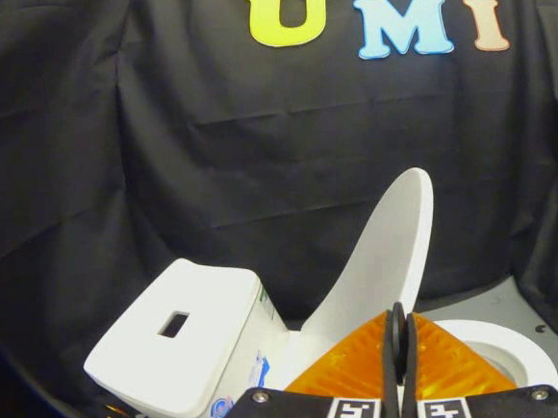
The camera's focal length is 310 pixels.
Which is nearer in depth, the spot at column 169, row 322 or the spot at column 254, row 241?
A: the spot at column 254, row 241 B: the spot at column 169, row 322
B
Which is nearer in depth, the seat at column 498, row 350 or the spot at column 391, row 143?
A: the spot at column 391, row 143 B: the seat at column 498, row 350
B
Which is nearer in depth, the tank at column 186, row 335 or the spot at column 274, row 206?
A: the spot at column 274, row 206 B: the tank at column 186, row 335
B
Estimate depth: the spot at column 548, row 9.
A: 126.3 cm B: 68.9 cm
B
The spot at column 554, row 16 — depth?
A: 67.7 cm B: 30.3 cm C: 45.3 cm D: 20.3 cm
A
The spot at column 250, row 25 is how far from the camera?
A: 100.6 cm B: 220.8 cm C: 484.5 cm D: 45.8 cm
A
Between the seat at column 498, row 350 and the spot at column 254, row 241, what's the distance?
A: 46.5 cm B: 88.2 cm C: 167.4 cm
B
